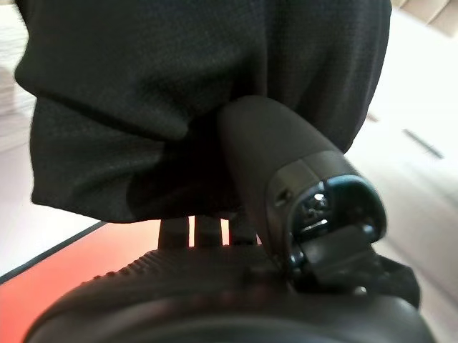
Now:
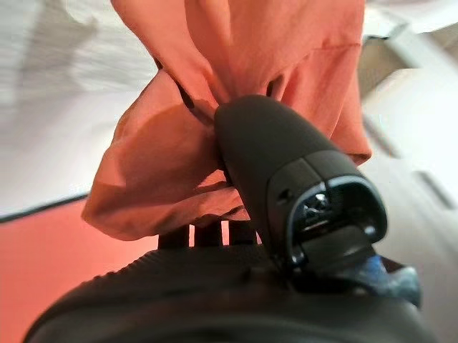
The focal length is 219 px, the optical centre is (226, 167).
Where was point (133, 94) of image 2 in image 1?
hidden
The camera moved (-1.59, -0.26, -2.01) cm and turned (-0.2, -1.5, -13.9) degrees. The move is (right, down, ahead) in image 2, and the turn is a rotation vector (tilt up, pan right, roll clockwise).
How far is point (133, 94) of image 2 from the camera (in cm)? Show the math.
Match in image 1: hidden, so can't triangulate
Estimated depth ≈ 121.5 cm
